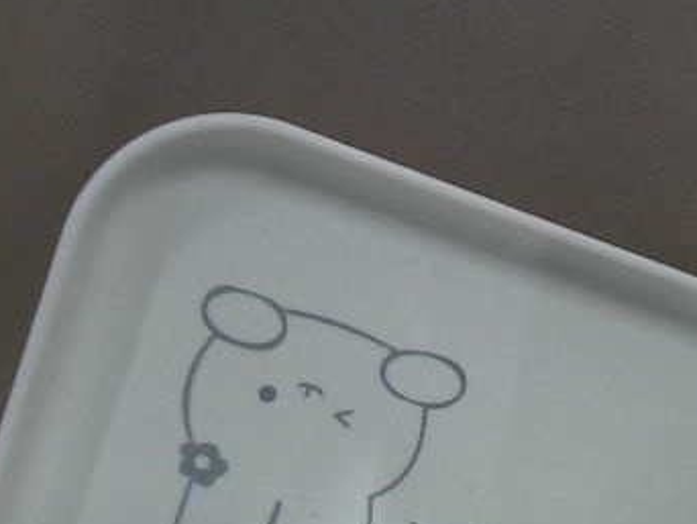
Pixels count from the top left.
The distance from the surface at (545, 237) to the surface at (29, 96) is 11.1 cm.
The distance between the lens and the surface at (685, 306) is 20.7 cm.
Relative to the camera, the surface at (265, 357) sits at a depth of 20.5 cm.
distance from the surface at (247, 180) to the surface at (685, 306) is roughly 10.1 cm
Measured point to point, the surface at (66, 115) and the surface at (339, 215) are 5.9 cm apart.
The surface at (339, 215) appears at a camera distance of 20.2 cm.
